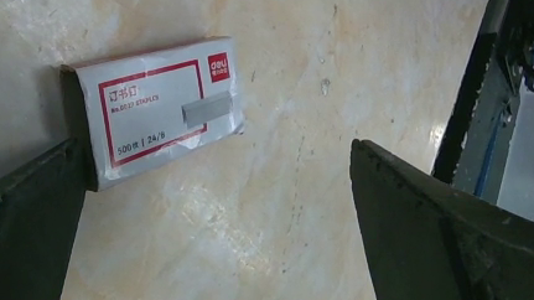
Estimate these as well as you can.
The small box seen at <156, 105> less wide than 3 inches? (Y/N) Y
